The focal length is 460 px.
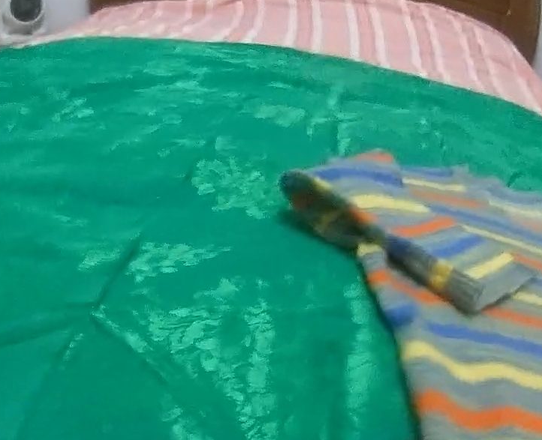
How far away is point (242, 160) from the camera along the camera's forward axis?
394mm

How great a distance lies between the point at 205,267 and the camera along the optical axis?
245 millimetres

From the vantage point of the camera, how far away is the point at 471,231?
0.331m

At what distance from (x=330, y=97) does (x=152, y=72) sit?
0.895 ft

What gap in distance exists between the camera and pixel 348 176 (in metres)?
0.324

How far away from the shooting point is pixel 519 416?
176 mm

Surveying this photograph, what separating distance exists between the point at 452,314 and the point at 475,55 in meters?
1.522

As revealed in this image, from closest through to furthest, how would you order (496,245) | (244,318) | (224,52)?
(244,318)
(496,245)
(224,52)

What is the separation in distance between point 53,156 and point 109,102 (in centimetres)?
17.2

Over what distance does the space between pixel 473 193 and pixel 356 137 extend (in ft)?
0.484

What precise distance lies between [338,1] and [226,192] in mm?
1484

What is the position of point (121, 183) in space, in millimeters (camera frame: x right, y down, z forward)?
(-107, -29, 326)

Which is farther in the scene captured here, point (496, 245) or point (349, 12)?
point (349, 12)

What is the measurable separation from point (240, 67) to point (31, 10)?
175.4cm

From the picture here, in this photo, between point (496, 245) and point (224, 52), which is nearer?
point (496, 245)

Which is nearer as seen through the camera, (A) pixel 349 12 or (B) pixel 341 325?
(B) pixel 341 325

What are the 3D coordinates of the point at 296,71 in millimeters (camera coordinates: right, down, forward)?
(54, -280, 844)

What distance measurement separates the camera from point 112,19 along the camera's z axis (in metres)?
1.671

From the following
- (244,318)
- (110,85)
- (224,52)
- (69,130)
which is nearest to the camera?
(244,318)

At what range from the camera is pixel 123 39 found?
1.095 m

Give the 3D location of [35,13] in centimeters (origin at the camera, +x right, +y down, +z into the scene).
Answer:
(-108.5, -109.3, 193.5)

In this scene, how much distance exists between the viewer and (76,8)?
199.3 centimetres

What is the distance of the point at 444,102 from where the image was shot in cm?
86.0
